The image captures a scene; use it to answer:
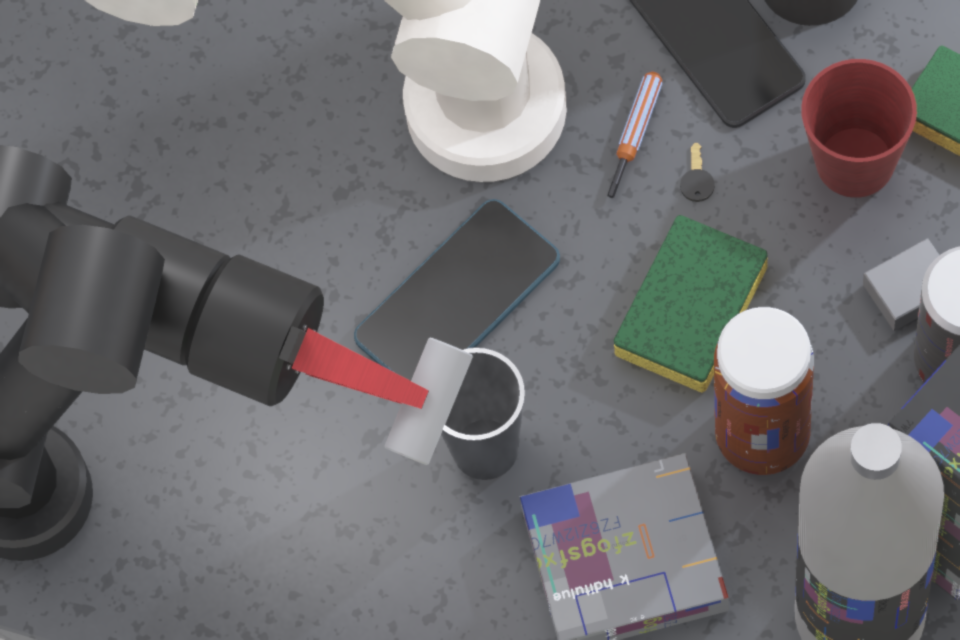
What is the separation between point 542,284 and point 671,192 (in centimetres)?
11.5

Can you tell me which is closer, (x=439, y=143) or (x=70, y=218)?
(x=70, y=218)

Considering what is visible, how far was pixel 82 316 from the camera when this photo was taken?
207.0cm

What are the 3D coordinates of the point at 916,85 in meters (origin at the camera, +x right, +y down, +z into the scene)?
(0.309, -0.166, 2.518)

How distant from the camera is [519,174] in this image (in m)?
2.540

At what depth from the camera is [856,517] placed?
2.146 metres

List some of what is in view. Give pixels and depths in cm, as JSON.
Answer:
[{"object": "screwdriver", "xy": [636, 125], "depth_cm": 253.4}, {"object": "sponge", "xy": [689, 302], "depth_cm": 246.5}]

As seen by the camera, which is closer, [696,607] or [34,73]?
[696,607]

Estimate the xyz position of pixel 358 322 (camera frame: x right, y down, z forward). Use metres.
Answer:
(-0.086, 0.002, 2.503)

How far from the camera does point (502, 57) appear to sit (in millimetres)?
2371

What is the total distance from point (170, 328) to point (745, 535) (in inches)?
19.14

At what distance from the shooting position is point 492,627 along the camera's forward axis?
2.409 meters

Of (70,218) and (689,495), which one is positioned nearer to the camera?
(70,218)

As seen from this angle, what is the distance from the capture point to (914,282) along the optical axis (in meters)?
2.463

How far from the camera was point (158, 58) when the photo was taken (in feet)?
8.517

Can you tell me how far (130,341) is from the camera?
208.2cm

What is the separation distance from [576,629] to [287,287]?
0.373m

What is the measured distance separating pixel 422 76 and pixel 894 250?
0.359m
